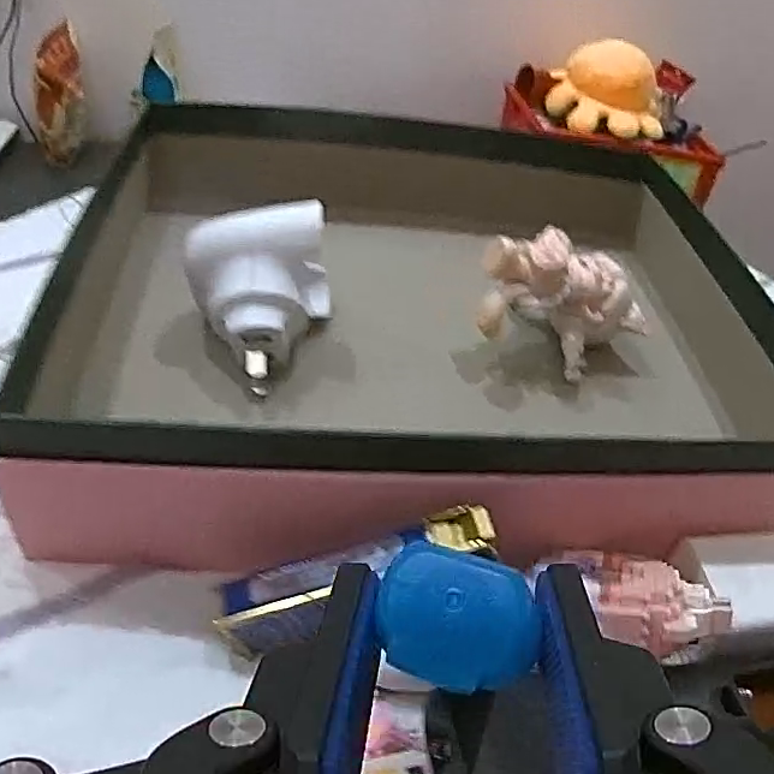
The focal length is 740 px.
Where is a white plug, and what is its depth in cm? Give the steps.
Position in the image: (265, 291)
Endpoints: (249, 209), (272, 379)
Size in pixels = √((272 − 249)² + (379 − 209)²) = 172 px
Actual size ≈ 6.6 cm
Depth = focal length × actual size / size in pixels = 740 × 6.6 / 172 = 28.4 cm
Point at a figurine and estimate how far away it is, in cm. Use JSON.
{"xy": [565, 303], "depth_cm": 30.3}
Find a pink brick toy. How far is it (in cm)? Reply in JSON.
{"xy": [649, 597], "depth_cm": 19.9}
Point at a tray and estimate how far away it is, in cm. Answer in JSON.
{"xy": [421, 501], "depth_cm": 20.5}
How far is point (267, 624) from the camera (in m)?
0.189
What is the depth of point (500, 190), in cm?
39.1
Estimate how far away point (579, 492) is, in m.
0.213
